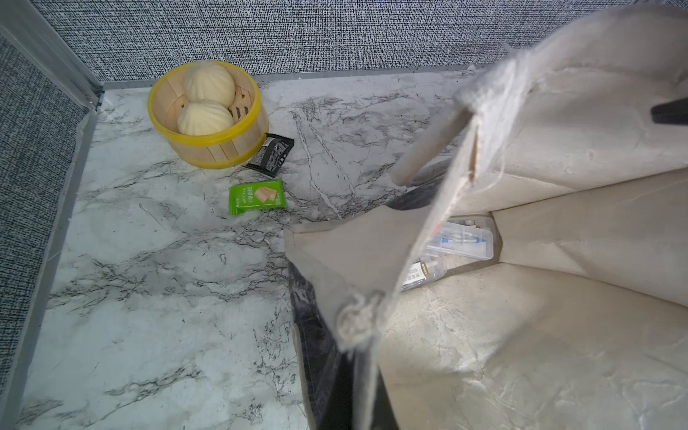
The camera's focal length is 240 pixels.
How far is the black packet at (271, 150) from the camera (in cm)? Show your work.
Physical size ≈ 7.0 cm
Edge pixels: (259, 172), (280, 136)
Size in the image = √((280 - 259)² + (172 - 136)²) = 42 px
Depth = focal length · physical size / size in the image = 240 · 7.0 / 42 = 40.0 cm
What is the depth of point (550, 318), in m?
0.270
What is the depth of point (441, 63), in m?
0.579
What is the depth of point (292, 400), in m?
0.281
